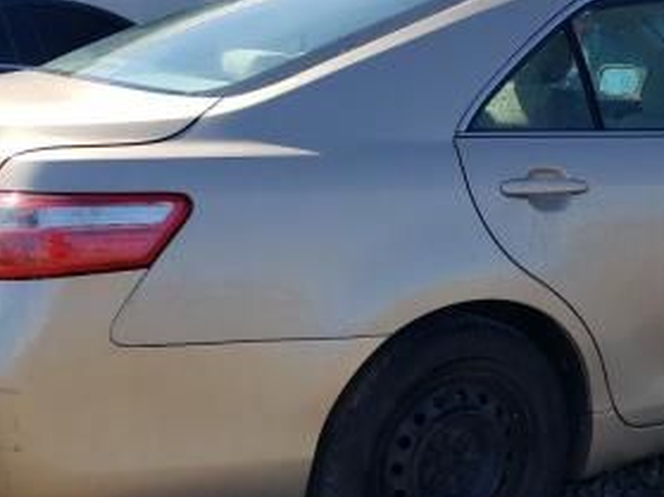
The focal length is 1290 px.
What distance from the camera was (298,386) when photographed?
2.88 m

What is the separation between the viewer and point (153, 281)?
2.73 m

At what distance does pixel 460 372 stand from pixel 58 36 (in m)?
5.94

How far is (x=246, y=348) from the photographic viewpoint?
9.22ft

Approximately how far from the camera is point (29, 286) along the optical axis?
2703 millimetres

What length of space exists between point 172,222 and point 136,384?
346mm

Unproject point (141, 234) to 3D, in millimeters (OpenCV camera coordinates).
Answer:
(-390, -28, 2738)

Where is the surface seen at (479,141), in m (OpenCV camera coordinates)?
(0.36, -0.26, 3.13)

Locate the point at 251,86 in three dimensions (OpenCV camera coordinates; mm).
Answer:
(-184, -374, 3051)

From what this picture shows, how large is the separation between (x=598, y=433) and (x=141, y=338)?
1311 mm

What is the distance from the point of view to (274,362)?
2845 mm

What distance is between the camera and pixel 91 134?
2853 millimetres

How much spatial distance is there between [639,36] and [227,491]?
5.60ft

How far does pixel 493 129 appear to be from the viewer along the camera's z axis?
3.18 m

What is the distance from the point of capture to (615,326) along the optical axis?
3312 mm

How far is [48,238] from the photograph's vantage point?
2708 millimetres

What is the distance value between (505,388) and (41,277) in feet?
3.89

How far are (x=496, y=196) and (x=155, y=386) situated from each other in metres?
0.94
